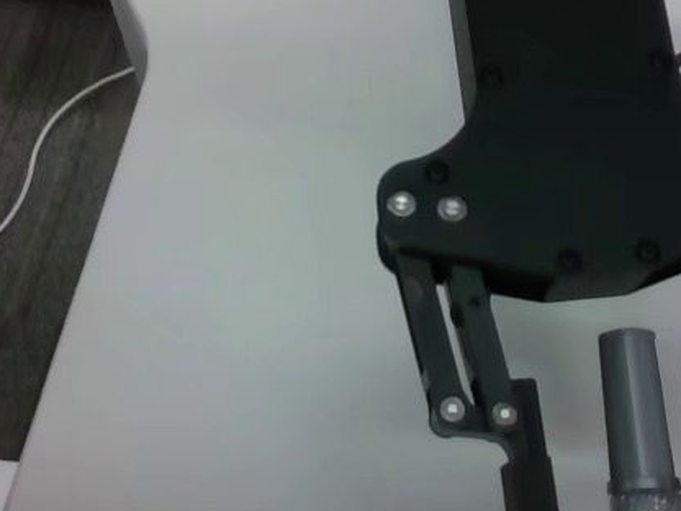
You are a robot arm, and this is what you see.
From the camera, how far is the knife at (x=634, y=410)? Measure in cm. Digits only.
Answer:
18.7
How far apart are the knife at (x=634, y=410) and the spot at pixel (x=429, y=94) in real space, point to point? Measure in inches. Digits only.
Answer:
7.5
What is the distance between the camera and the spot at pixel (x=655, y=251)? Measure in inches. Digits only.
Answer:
7.2
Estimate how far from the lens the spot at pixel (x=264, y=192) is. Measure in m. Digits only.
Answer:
0.334
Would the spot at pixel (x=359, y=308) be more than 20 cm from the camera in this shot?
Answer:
Yes
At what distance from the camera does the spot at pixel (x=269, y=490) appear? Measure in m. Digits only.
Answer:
0.280
